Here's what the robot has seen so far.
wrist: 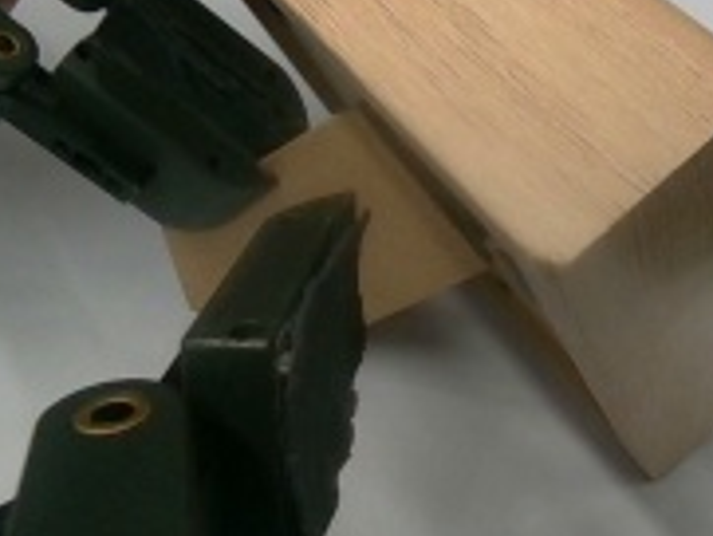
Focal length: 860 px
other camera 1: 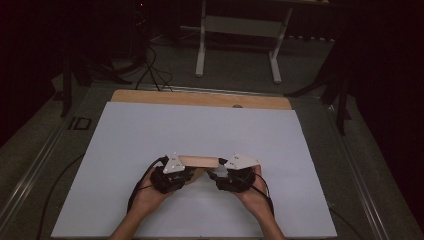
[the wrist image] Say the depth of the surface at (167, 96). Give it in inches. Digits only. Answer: 5.9
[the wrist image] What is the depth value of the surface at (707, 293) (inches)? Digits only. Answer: 3.4
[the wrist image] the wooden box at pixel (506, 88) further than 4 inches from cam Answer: no
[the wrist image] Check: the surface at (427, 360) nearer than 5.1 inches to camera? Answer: no
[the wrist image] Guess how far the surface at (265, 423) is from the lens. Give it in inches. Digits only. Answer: 2.9
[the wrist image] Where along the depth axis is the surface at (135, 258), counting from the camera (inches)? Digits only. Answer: 8.5
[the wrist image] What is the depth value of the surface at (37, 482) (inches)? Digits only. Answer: 2.6
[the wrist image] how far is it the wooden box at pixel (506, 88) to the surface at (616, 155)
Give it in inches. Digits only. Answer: 0.4
